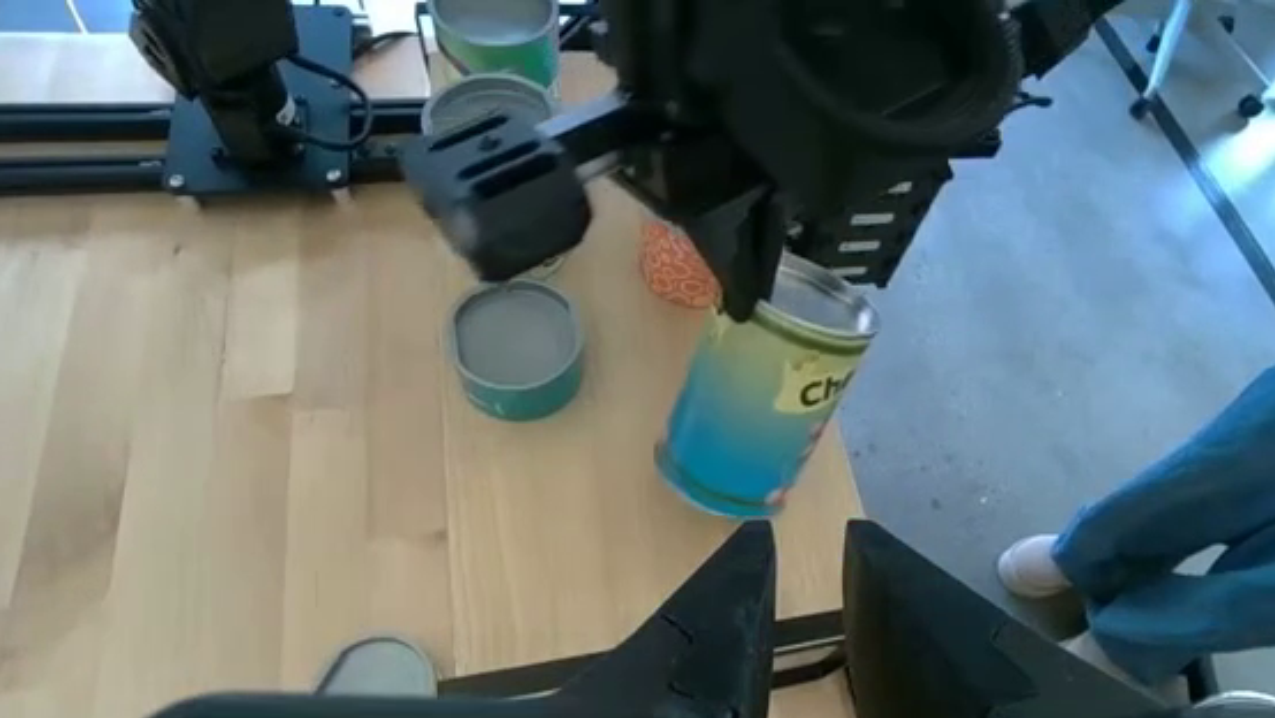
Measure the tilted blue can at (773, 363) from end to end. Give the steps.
True span ≈ 11.9 cm
Opposite edges: (696, 503), (826, 270)
Span in pixels = √((826 − 696)² + (503 − 270)²) = 267 px
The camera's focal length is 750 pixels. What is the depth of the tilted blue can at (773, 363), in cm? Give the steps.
Distance from the camera = focal length × true span / span in pixels = 750 × 11.9 / 267 = 33.4 cm
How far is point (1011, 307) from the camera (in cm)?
163.1
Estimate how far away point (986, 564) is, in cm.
132.7
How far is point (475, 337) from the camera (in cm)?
35.6
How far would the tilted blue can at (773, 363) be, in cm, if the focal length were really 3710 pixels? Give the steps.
Distance from the camera = focal length × true span / span in pixels = 3710 × 11.9 / 267 = 165.4 cm
